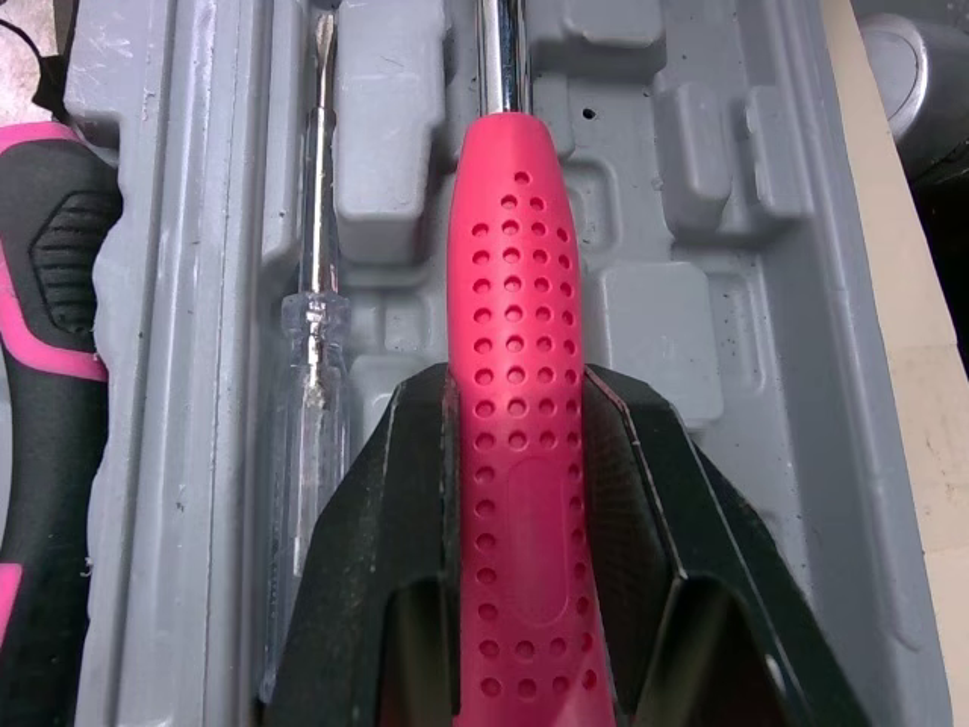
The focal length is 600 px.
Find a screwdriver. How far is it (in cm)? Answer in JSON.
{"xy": [533, 644], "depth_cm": 8.3}
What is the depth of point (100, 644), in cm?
8.2
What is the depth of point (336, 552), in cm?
6.1
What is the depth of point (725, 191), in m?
0.117
